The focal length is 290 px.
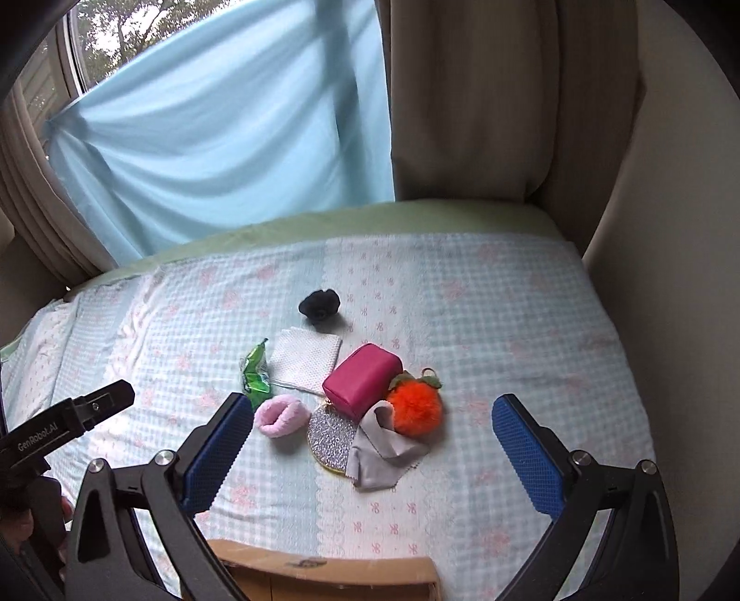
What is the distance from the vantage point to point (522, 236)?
0.518m

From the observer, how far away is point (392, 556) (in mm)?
280

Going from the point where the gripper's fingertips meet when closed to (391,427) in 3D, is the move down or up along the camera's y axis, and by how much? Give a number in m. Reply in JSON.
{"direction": "down", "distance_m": 0.110}

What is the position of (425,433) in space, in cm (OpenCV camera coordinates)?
(7.7, 16.5, 37.0)

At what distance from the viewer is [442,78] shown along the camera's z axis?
0.388 m

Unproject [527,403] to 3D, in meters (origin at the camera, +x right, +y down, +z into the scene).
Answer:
(0.231, 0.129, 0.358)

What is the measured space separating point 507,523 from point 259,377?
0.423 metres

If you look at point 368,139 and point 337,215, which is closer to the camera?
point 337,215

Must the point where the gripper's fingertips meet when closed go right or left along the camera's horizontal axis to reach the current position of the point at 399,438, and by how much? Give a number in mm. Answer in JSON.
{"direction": "right", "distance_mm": 37}

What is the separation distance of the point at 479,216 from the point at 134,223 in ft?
4.114

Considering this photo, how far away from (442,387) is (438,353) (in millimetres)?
54

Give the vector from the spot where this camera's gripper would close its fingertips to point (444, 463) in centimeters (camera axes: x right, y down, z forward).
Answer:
(10.0, 16.4, 21.1)

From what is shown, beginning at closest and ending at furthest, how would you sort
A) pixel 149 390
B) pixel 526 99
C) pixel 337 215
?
pixel 526 99
pixel 149 390
pixel 337 215

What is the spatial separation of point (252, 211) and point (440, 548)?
1.032 meters

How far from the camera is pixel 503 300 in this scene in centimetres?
45.2

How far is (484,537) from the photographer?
27.1 cm

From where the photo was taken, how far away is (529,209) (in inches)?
22.53

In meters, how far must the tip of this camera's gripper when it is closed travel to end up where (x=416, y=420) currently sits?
0.230

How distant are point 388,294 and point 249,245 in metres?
0.366

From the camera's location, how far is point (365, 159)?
75.3 cm

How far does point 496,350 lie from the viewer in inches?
16.16

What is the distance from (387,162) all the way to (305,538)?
2.958 ft

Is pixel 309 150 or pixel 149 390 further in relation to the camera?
pixel 309 150

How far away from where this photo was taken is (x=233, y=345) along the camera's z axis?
1.588ft

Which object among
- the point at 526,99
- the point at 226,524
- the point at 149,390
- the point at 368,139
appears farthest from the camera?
the point at 368,139

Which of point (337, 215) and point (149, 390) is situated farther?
point (337, 215)

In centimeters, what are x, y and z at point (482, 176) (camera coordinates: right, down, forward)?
(26.0, -32.3, 56.5)
